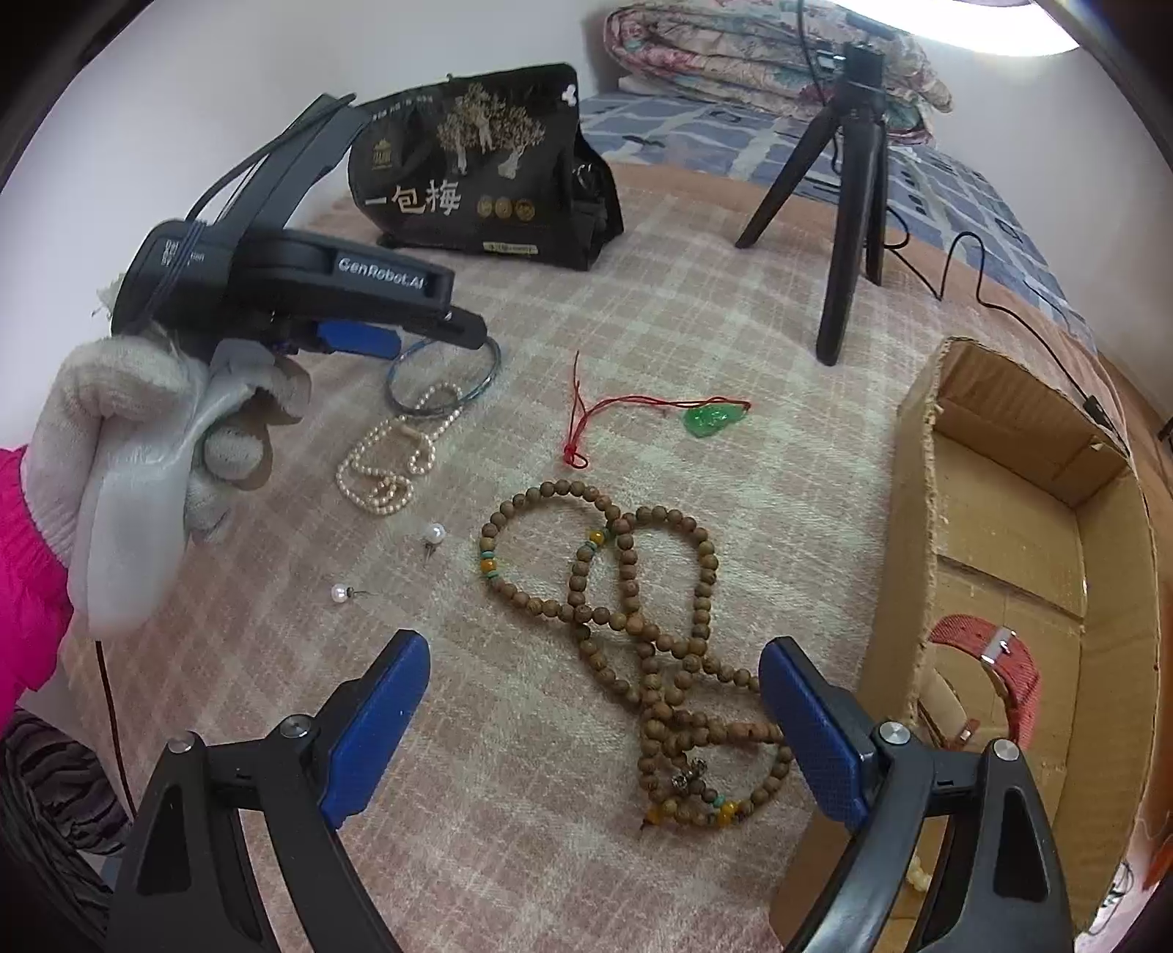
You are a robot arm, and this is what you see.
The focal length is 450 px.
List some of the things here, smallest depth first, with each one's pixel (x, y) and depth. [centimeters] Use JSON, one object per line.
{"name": "brown wooden bead necklace", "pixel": [676, 788], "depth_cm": 13.4}
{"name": "white pearl necklace", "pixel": [391, 491], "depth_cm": 20.7}
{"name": "green jade pendant", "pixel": [707, 420], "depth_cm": 21.3}
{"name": "black snack bag", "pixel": [500, 162], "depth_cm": 23.5}

